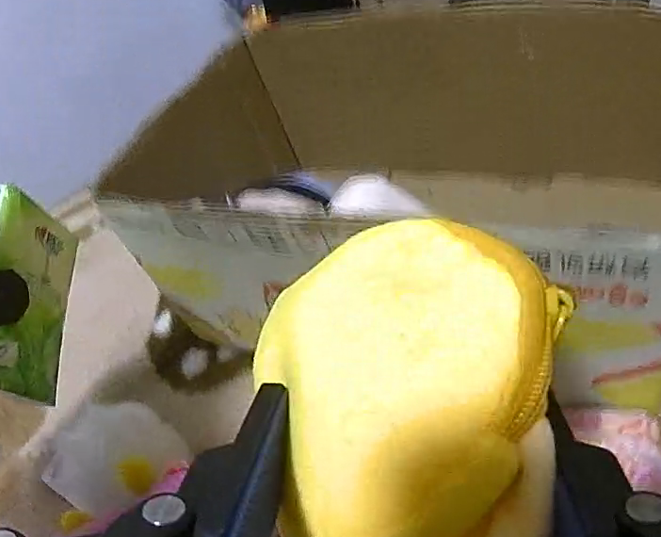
[INFO] the soft yellow plush toy at [408, 386] depth (from camera): 10 centimeters
[INFO] distance from camera to the surface at [368, 154]: 35 centimeters
[INFO] deeper of the surface at [81, 178] and the surface at [103, 508]: the surface at [81, 178]
[INFO] the surface at [368, 154] / the soft yellow plush toy at [408, 386] distance: 27 centimeters
[INFO] depth to the surface at [156, 195]: 28 centimeters
[INFO] the surface at [91, 262] distance from lens: 41 centimeters
[INFO] spatial distance the surface at [81, 178] to the surface at [156, 195]: 109 centimeters
